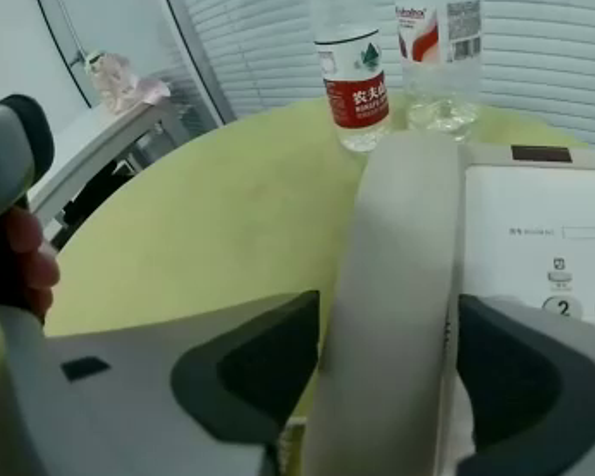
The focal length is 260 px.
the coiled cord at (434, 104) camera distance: not in the image
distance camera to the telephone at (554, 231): 9.1 centimetres
